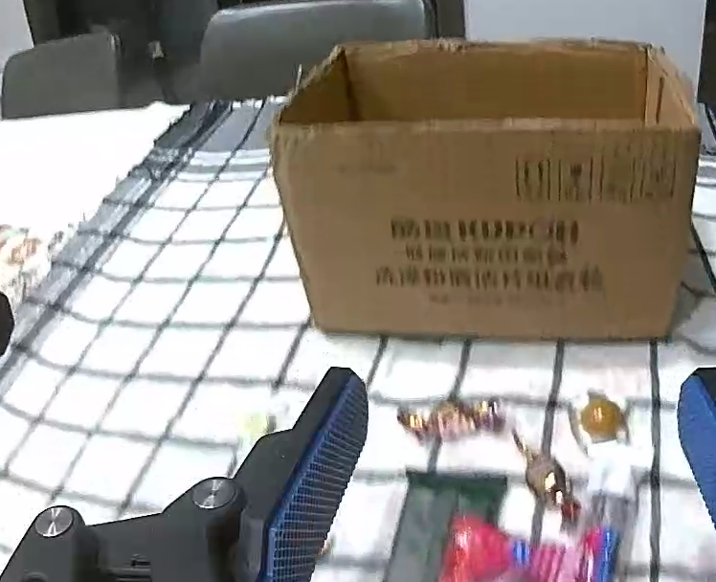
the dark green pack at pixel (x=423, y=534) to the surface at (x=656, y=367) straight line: 17.8 cm.
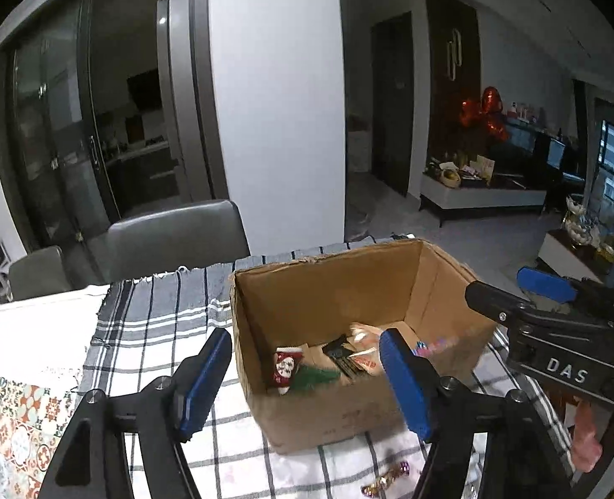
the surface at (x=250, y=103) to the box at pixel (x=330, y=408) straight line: 118.8 cm.
